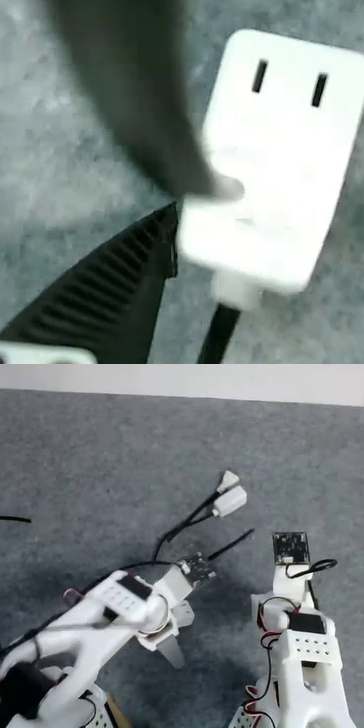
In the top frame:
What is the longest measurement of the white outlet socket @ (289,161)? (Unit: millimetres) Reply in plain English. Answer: It's about 53 millimetres long.
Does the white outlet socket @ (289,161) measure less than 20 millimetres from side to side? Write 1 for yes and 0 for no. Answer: 0
